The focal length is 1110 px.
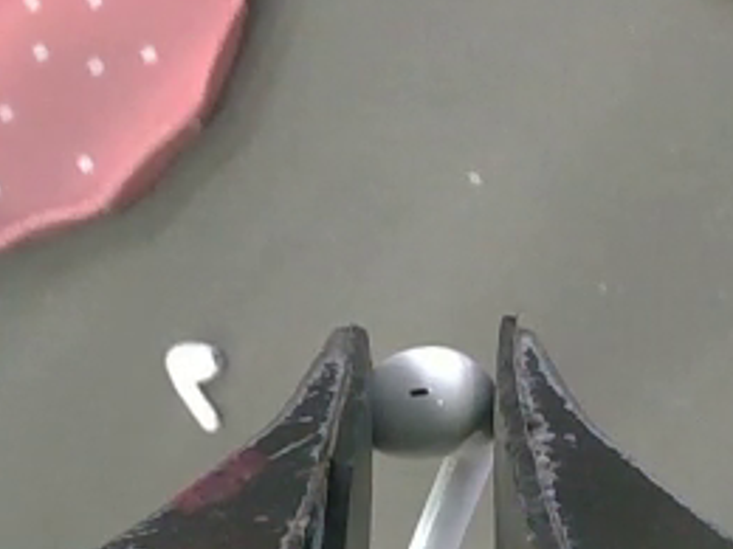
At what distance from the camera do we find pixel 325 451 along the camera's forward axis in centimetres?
10.2

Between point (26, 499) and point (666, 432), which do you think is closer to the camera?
point (666, 432)

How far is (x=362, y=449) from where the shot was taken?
10.2cm

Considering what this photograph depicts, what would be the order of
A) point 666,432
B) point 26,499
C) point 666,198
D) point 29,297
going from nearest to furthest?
point 666,432, point 666,198, point 26,499, point 29,297

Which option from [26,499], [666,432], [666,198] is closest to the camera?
[666,432]

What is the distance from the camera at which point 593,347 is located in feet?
1.169

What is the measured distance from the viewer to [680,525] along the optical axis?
0.084 m

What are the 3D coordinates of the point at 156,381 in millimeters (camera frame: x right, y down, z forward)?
(-76, 39, 415)

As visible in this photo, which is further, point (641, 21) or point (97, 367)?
point (97, 367)

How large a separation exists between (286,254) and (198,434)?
7.1 cm

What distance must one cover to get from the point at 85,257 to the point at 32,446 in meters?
0.075

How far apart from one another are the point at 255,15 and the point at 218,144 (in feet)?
0.194

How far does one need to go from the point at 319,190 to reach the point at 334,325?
0.054 metres

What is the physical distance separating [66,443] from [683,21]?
0.893 ft

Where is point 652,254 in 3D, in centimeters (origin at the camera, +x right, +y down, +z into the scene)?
(9.5, -0.7, 35.9)

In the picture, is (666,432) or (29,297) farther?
(29,297)

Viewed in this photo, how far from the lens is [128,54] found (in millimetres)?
462

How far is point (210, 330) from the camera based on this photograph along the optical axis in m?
0.414

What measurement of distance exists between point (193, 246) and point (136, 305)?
3.1 cm

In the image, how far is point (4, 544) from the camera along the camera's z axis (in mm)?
416

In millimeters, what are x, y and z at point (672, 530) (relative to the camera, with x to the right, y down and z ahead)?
(23, 19, 83)

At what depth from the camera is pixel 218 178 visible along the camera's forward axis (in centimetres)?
43.6

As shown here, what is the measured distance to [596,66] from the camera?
0.389 metres
